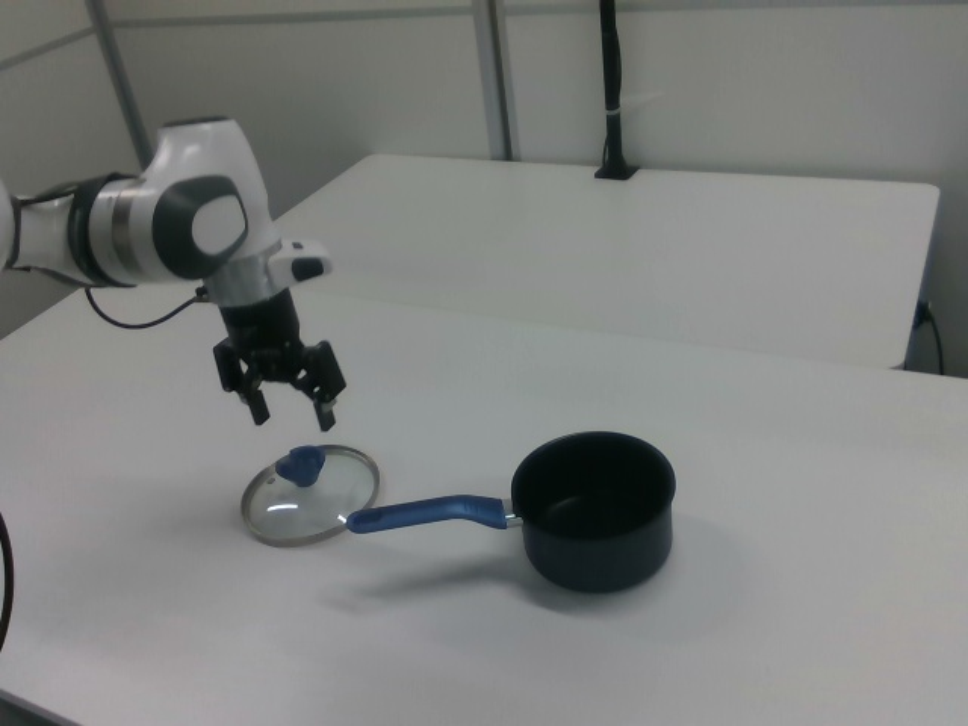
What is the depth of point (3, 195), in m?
0.633
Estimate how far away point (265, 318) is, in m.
0.942
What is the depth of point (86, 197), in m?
0.833
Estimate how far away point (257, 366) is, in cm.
99.1
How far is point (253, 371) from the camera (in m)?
0.997
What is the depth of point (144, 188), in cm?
81.4
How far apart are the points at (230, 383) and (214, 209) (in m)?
0.267
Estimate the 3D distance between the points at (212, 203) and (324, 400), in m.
0.260
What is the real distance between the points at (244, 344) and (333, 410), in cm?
12.4
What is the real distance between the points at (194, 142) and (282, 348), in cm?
23.3
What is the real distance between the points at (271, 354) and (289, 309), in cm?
5.6
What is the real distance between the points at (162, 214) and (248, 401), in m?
0.299
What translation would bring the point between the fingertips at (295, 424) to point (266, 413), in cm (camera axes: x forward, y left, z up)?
2.2, 3.8, 1.1
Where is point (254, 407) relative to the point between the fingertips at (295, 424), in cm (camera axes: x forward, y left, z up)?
0.2, 4.7, 1.9
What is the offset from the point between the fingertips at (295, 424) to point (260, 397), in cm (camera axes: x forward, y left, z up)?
1.1, 4.2, 3.1
